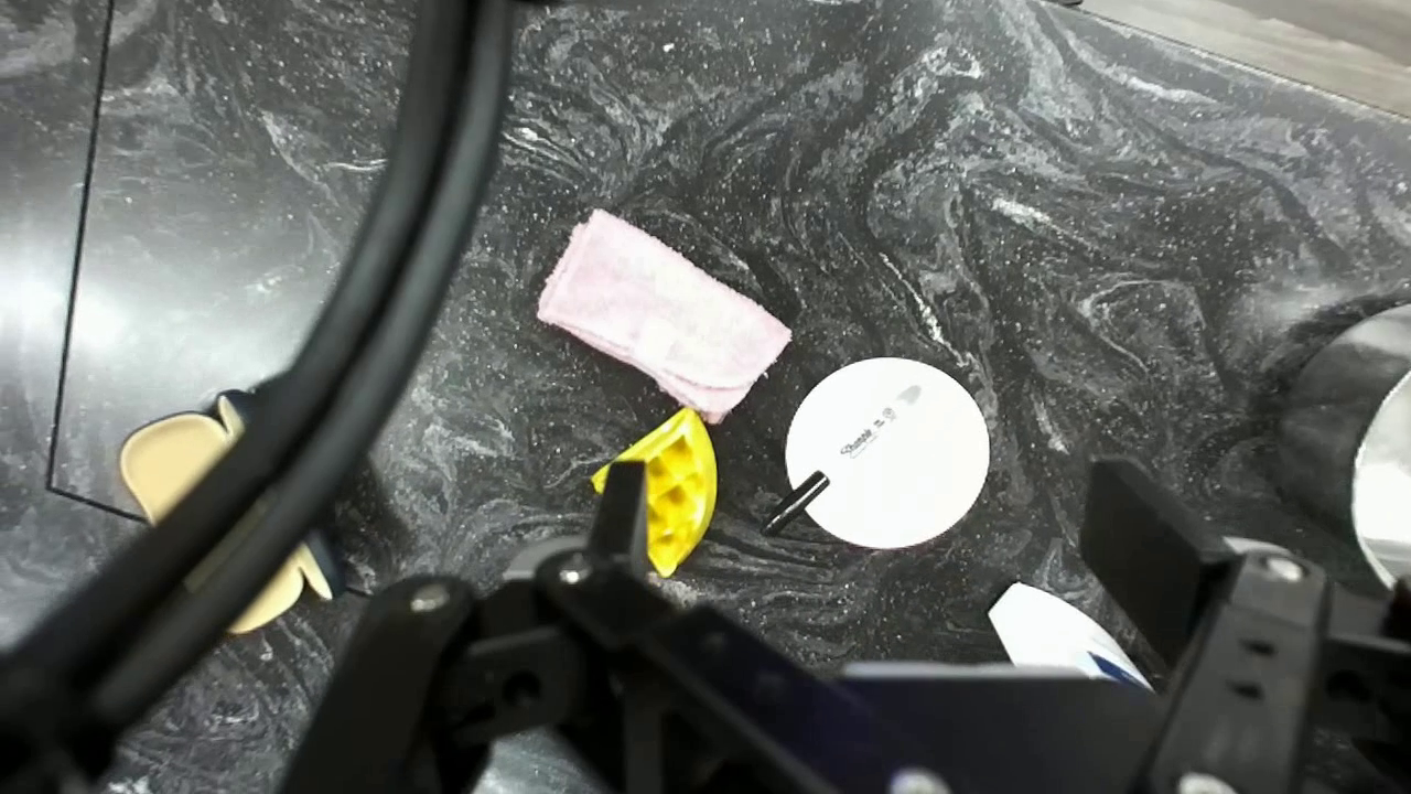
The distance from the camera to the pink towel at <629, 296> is 49.7 cm.
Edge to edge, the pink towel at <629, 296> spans 7.2 cm.
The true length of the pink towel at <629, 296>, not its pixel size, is 14.1 cm.
